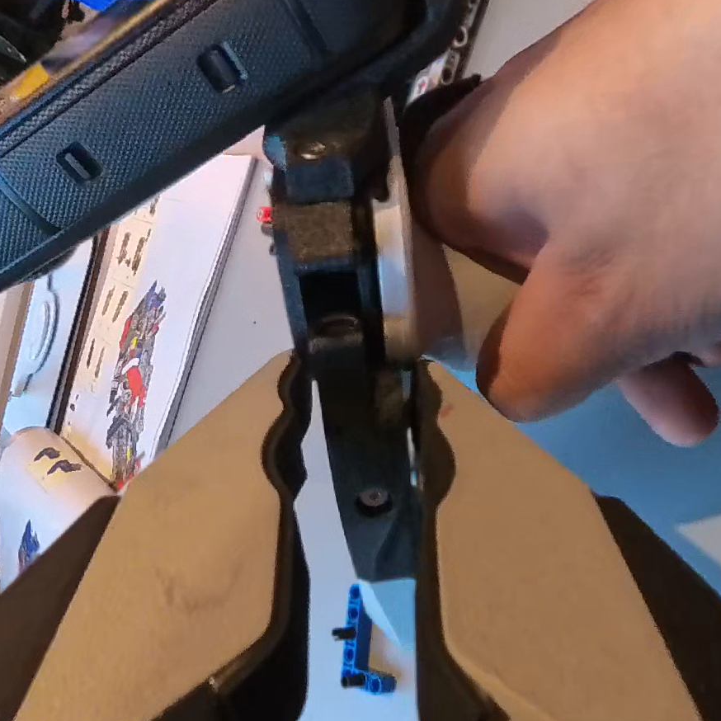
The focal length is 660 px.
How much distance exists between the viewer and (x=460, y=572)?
0.261 ft

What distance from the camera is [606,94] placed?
0.111m

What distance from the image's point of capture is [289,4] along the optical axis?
0.347 feet

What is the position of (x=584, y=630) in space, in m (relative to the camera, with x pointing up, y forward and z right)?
(-0.031, 0.071, 0.025)

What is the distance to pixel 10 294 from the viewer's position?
1.754 feet

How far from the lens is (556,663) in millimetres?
68

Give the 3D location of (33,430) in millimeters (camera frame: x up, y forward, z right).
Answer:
(-61, 548, -271)

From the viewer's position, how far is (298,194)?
11.6cm

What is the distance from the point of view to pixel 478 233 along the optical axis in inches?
5.20

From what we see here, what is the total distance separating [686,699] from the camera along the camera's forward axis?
64 millimetres

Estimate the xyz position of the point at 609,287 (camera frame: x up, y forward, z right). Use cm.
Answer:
(1.2, 11.8, 4.3)

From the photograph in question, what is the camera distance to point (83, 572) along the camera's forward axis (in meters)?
0.080
